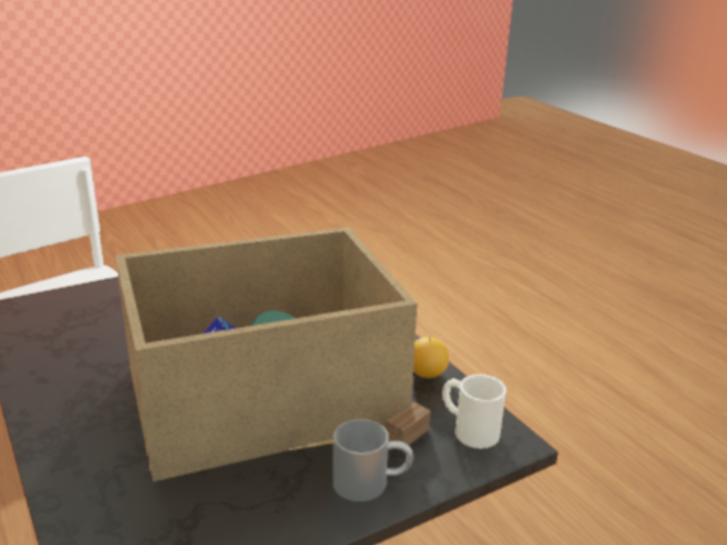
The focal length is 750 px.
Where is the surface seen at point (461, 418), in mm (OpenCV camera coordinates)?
(152, 227, 1148)

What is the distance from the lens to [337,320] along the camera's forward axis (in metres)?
1.068

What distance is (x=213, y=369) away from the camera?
1.028 m

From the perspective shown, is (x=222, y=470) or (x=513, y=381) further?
(x=513, y=381)

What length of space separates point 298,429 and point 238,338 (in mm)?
195

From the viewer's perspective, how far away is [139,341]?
99.2 cm

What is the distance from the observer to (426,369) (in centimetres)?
128.3

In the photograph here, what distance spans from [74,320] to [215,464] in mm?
533

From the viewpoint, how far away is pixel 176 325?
4.269 feet

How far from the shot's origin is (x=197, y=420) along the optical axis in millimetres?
1054

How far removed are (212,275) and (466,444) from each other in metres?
0.511

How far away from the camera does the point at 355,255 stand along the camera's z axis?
1300mm

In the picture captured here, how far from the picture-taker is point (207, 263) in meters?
1.273

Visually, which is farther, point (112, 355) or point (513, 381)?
point (513, 381)

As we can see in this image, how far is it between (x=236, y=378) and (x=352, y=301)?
35.4cm

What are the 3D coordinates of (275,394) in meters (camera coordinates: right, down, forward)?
(-0.126, 0.177, 1.084)

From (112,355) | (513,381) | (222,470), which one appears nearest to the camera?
(222,470)

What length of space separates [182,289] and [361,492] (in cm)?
47.7

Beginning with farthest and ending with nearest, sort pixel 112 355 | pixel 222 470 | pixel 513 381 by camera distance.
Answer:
pixel 513 381
pixel 112 355
pixel 222 470

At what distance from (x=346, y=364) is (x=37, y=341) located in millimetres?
640

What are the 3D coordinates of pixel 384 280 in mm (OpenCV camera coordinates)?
(34, 12, 1185)

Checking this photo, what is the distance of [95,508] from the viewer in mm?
1024
